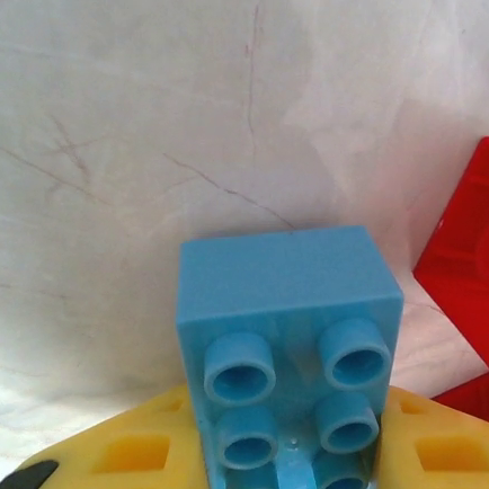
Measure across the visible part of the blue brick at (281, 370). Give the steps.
Real span ≈ 2.9 cm
Endpoints: (186, 370), (390, 370)
Span in pixels = 390 − 186 = 204 px
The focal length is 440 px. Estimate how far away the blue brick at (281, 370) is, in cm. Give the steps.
Distance from the camera = focal length × real span / span in pixels = 440 × 2.9 / 204 = 6.3 cm
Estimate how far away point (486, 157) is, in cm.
7.9
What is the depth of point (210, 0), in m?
0.059
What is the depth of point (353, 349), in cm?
6.0
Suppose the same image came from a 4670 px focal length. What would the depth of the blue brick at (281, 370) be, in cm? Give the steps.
Distance from the camera = focal length × real span / span in pixels = 4670 × 2.9 / 204 = 66.4 cm
